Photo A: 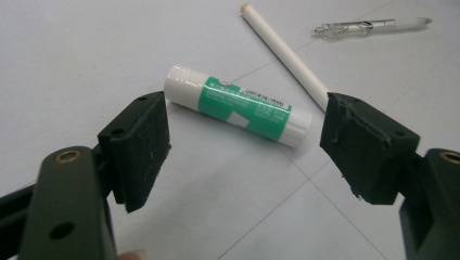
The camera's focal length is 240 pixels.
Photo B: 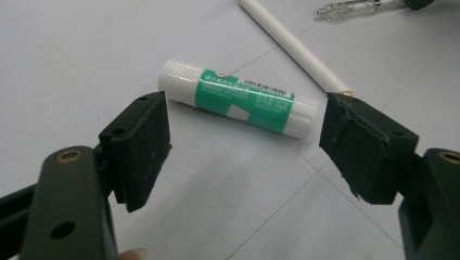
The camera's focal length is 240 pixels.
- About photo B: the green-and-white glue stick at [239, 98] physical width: 23 mm
